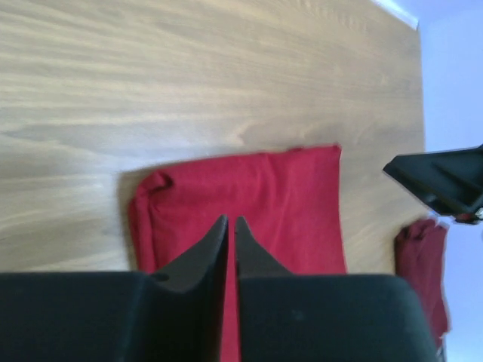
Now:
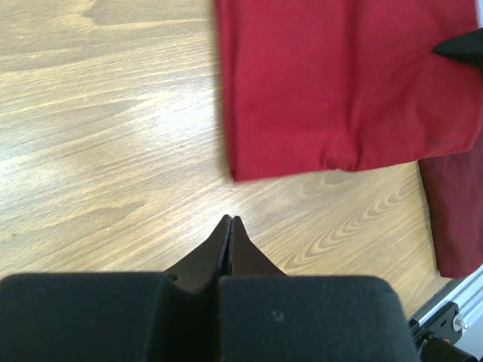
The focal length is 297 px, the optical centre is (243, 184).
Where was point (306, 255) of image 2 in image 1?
hidden
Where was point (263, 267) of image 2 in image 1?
on the gripper
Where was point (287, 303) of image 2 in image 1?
on the gripper
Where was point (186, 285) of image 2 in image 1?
on the gripper
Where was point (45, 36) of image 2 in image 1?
[216, 147]
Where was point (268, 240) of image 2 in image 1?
hidden
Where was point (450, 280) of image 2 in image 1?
out of view
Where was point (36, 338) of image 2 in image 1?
on the gripper
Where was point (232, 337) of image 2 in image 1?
on the gripper
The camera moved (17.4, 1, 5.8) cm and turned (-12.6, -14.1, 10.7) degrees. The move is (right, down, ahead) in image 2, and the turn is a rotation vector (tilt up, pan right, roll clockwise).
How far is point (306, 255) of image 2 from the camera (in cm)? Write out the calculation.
Match in image 1: hidden, so can't triangulate
Depth ≈ 33.9 cm
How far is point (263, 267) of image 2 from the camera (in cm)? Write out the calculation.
Match in image 1: it moves with the camera, so can't triangulate
Depth ≈ 8.3 cm
